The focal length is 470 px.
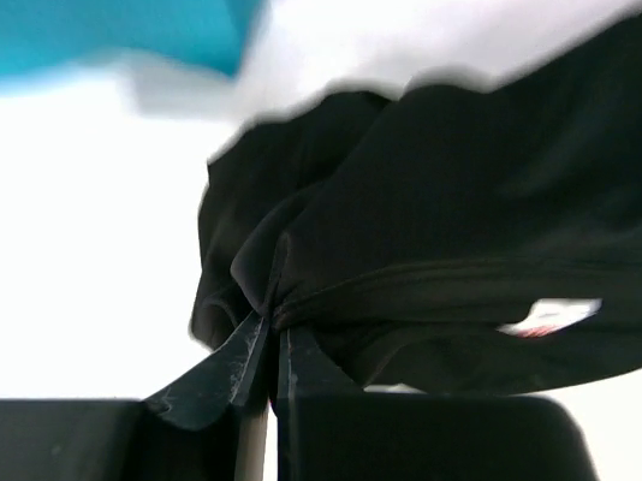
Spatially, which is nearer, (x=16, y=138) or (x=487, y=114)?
(x=487, y=114)

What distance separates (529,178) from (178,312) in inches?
8.24

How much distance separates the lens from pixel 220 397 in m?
0.08

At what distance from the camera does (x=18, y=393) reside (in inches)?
11.96

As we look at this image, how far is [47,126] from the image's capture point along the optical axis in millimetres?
296

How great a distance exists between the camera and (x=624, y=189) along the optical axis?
6.85 inches

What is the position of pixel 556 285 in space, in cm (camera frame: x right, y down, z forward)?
(8.5, 1.6, 17.3)

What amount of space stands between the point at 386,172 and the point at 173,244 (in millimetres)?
160

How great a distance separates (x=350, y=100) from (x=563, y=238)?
109 millimetres

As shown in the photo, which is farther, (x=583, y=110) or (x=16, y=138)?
(x=16, y=138)

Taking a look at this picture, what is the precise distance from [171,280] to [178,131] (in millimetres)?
92

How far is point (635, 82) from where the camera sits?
0.19 metres

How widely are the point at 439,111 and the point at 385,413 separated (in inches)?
7.25

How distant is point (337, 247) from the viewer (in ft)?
0.52

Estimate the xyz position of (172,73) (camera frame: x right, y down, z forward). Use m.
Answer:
(-0.090, -0.101, 0.285)

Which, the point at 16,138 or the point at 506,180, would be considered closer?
the point at 506,180

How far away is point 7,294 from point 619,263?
1.135 feet

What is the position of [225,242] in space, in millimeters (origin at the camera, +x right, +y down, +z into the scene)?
(-46, 1, 226)

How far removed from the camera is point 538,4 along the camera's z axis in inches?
10.18

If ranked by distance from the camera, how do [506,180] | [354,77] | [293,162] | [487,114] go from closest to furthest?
[506,180] → [487,114] → [293,162] → [354,77]

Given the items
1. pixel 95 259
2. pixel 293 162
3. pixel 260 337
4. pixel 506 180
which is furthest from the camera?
pixel 95 259

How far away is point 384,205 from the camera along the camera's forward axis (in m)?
0.17

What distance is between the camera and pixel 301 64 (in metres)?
0.28
